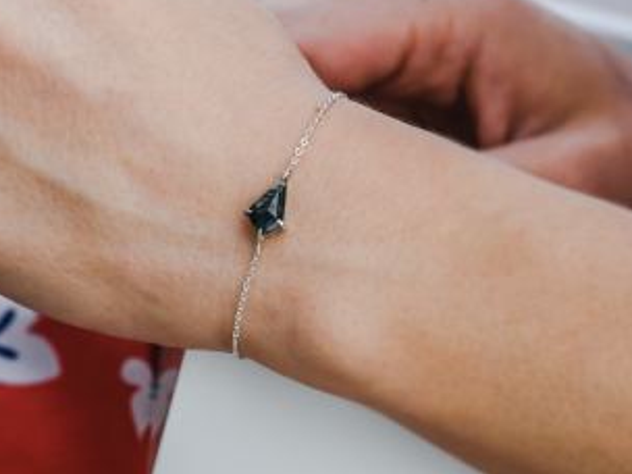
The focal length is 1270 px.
Lengthwise, the silver chain comes in at around 6 centimetres.
Lengthwise, the bracelet located at 273,215 comes in at around 5 centimetres.
Looking through the camera, the silver chain is about 25 centimetres away.
The bracelet located at 273,215 has a depth from the camera of 25 centimetres.
